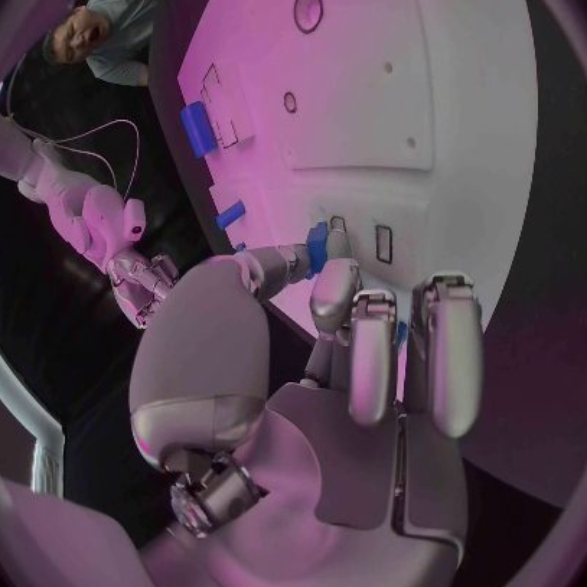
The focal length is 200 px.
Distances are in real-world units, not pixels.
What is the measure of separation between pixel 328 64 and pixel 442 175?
0.079m

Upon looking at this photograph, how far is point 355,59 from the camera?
0.221ft

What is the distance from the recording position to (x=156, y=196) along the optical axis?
2.554ft

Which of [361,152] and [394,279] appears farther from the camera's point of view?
[394,279]

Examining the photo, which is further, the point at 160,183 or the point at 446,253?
the point at 160,183

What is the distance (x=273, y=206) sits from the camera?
21.4 cm

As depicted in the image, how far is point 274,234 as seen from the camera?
24.4 cm

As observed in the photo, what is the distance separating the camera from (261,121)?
151 millimetres

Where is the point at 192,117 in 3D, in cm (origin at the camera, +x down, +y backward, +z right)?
(-17.9, -19.2, -13.2)

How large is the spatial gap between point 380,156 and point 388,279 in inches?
2.79

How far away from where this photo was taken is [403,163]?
8.3 cm

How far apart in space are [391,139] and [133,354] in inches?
62.84

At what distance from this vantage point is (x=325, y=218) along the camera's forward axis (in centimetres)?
15.3

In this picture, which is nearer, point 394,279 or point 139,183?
point 394,279

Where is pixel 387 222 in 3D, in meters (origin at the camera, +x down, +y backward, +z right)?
(-0.035, -0.111, 0.059)

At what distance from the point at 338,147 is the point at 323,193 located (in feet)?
0.116

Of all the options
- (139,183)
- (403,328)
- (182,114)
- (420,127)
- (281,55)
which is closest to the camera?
(420,127)

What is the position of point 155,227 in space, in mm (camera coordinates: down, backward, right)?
(-255, -821, -700)

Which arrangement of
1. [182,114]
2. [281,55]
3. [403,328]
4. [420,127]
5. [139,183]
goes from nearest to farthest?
[420,127] < [281,55] < [403,328] < [182,114] < [139,183]

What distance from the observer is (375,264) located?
13.7 centimetres

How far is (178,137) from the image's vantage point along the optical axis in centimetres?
37.1

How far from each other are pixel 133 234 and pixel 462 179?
0.374 metres

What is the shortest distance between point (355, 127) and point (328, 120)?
2.0 centimetres
